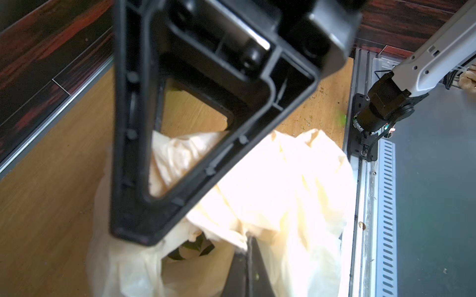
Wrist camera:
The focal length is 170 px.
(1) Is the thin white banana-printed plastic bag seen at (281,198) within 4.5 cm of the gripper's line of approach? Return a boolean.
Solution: true
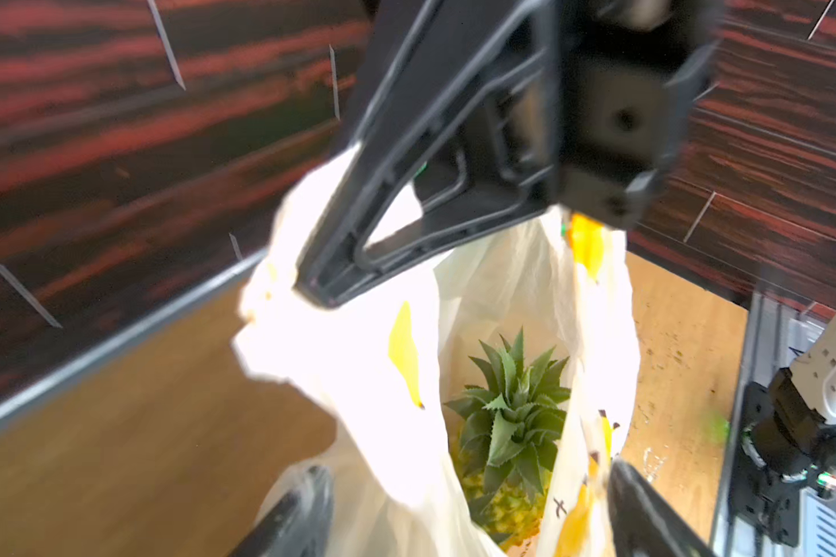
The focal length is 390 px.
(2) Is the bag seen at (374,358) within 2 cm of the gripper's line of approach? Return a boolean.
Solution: false
